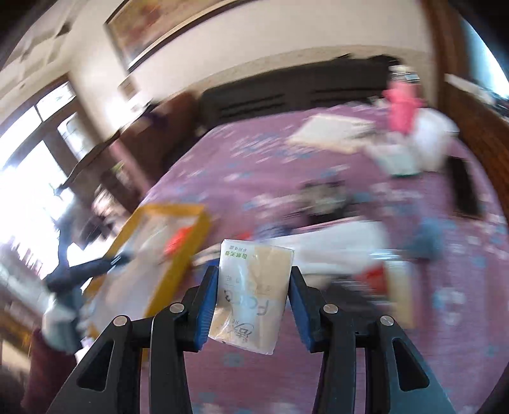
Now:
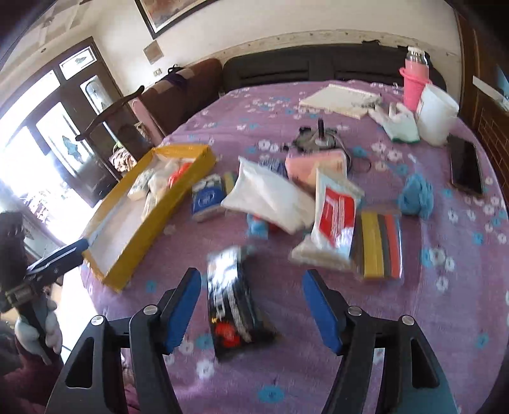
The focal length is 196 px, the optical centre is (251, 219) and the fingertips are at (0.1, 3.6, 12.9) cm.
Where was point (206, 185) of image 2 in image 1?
[214, 259]
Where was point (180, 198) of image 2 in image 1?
[184, 270]
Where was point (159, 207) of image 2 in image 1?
[162, 283]
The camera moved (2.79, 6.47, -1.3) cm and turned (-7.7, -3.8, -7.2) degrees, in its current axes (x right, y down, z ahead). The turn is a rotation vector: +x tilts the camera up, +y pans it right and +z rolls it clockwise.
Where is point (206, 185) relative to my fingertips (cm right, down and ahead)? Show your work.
In image 1: (214, 259)
Lens distortion: small
Corrected for the turn = (214, 259) rotated by (7.7, 3.8, 7.2) degrees = (225, 228)
Parallax in y = 228 - 185 = 43 px
Pixels from centre = 228 - 219 = 9 px
Depth = (focal length · move down - pixels from centre · move ahead) / parallax = (196 · 6.47 - 9 · (-1.3)) / 43 = (1268.12 - (-11.7)) / 43 = 1279.82 / 43 = 29.8 cm
Right of the camera = (x - centre x) · depth / focal length = (206 - 251) · 29.8 / 196 = -6.8 cm
Down from the camera = (y - centre y) · depth / focal length = (185 - 219) · 29.8 / 196 = -5.2 cm
Offset = (right, down, depth) - fingertips = (-6.8, -5.2, 29.8) - (0.1, 3.6, 12.9) = (-6.9, -8.8, 16.9) cm
Between the fingers? no
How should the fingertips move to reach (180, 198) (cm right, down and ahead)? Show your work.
In image 1: (184, 270)
Lens distortion: too large to triangulate
Estimated depth ≈ 32.7 cm
Right of the camera ≈ -12.4 cm
Down from the camera ≈ -3.7 cm
Offset = (right, down, depth) - fingertips = (-12.4, -3.7, 32.7) - (0.1, 3.6, 12.9) = (-12.5, -7.3, 19.8) cm
Between the fingers? no
